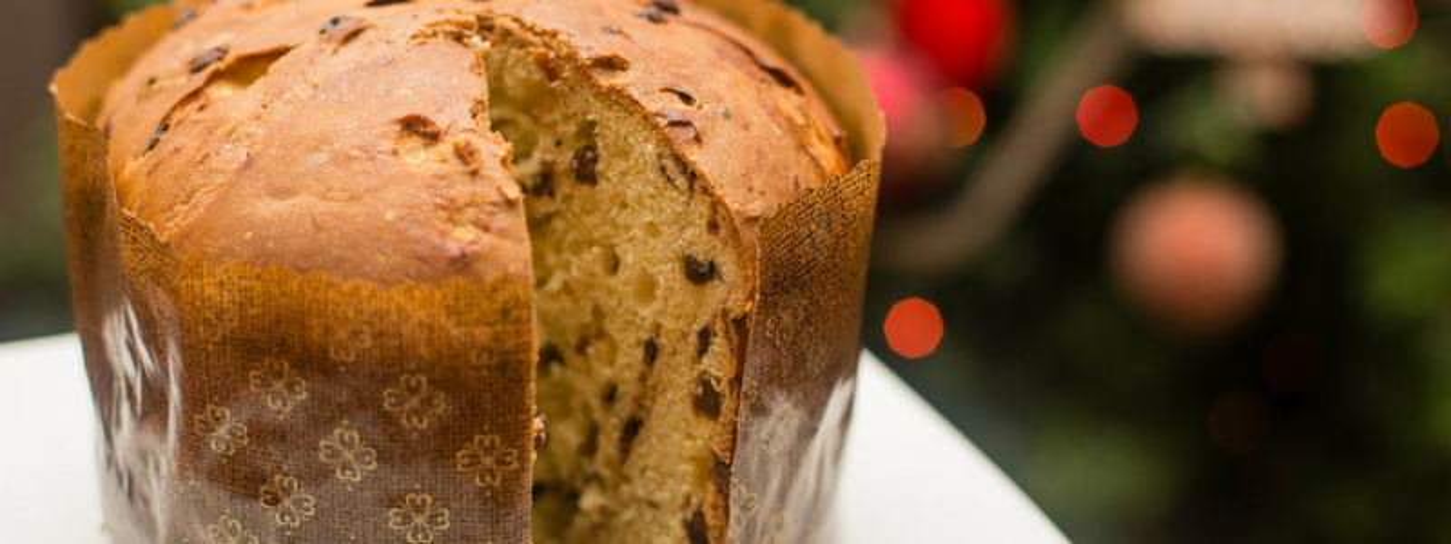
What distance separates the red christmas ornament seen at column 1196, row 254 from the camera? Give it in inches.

From the viewpoint of this photo, the red christmas ornament seen at column 1196, row 254 is 26.5 in away.

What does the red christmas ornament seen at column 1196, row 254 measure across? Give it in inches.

The red christmas ornament seen at column 1196, row 254 is roughly 2.6 in across.

